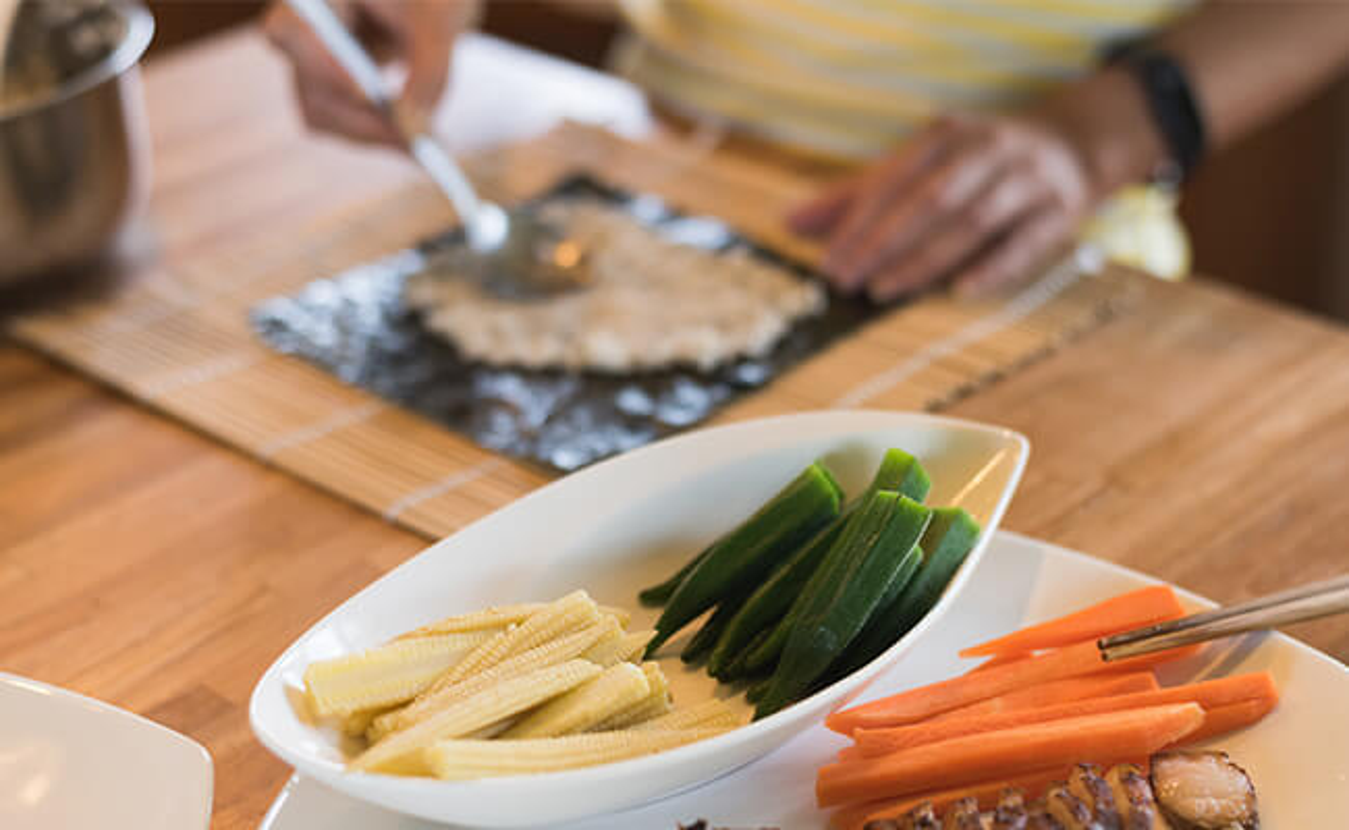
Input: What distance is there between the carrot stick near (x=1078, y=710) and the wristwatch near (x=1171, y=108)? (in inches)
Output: 15.3in
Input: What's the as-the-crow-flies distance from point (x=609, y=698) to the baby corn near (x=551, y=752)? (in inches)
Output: 0.9in
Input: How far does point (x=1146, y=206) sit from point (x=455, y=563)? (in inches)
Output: 20.2in
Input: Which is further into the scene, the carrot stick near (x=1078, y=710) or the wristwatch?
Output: The wristwatch
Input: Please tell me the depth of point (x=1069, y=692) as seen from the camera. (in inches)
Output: 21.9in
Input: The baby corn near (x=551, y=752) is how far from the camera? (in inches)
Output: 20.1in
